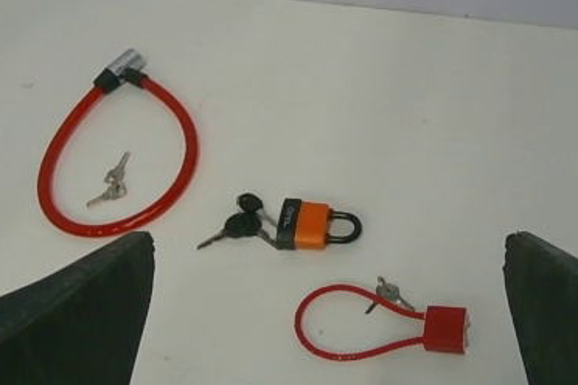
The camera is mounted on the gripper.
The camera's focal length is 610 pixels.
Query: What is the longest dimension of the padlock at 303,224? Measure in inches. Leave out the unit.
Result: 2.9
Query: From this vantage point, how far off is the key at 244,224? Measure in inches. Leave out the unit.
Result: 21.9
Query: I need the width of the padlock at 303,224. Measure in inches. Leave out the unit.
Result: 1.6
